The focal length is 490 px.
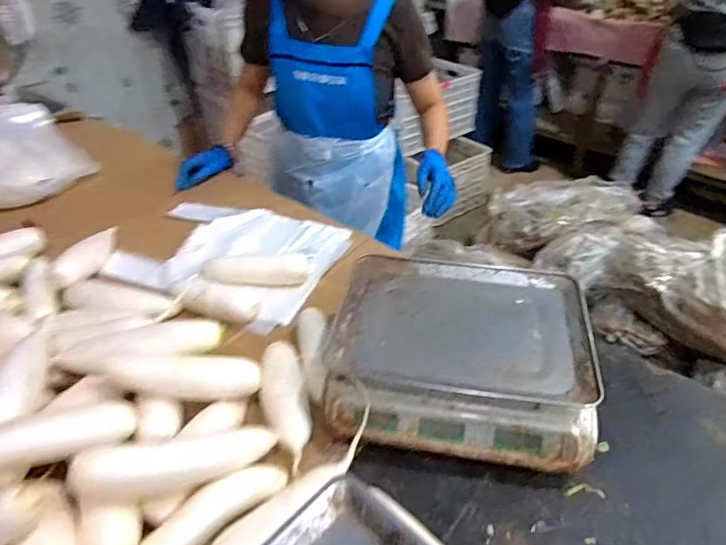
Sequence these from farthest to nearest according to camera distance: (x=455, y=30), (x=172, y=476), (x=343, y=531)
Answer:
(x=455, y=30)
(x=172, y=476)
(x=343, y=531)

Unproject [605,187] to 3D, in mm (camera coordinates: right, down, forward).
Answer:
(938, -329, 1887)

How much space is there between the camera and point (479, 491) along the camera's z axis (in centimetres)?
60.0

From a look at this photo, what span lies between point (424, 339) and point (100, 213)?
83.6 cm

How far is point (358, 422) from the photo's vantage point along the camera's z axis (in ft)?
2.012

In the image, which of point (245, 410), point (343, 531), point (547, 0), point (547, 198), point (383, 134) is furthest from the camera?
point (547, 0)

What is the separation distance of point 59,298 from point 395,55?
2.494 ft

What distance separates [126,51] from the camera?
5.520 feet

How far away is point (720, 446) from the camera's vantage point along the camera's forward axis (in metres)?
0.631

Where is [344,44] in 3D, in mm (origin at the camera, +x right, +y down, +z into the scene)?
(-36, -441, 959)

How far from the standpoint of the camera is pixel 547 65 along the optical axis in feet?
7.638

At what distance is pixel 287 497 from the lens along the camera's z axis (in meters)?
0.556

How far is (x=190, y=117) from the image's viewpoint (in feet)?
6.476

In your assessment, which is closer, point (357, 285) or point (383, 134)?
point (357, 285)

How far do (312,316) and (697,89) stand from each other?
6.145 feet

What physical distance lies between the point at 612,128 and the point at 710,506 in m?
2.190

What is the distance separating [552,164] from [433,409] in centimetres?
241.1

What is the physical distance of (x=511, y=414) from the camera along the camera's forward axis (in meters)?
0.590

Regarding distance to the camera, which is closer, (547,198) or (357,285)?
(357,285)

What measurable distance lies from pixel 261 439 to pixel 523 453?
12.82 inches

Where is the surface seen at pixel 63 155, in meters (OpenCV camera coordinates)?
(-0.627, -0.245, 1.051)

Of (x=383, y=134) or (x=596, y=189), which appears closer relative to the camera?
(x=383, y=134)

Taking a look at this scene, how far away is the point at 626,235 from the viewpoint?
5.988ft
